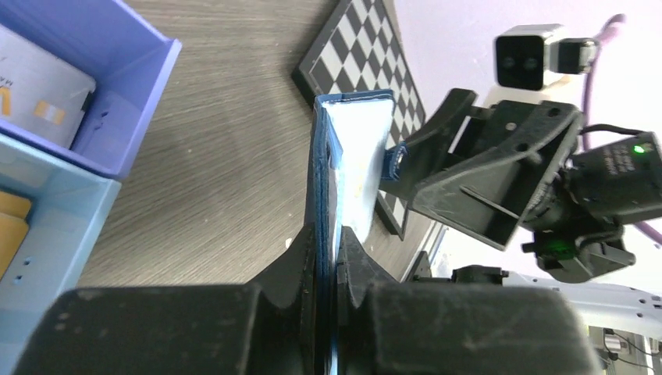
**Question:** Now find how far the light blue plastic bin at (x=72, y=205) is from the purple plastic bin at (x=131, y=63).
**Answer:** about 0.083 m

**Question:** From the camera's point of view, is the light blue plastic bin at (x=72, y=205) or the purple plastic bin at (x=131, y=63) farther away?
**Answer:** the purple plastic bin

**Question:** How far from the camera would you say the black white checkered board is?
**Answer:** about 0.463 m

